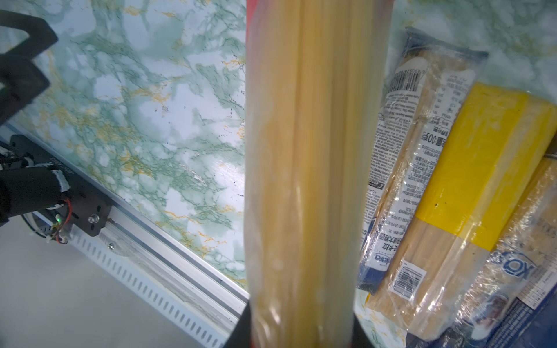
- d(the white label at pixel [401, 135], the yellow pack at pixel [482, 157]): 79 millimetres
- the brownish pack at pixel [518, 241] z distance from camera: 190 millimetres
- depth to the spot at pixel [484, 187]: 187 millimetres
- depth to the spot at pixel [364, 262]: 218 millimetres
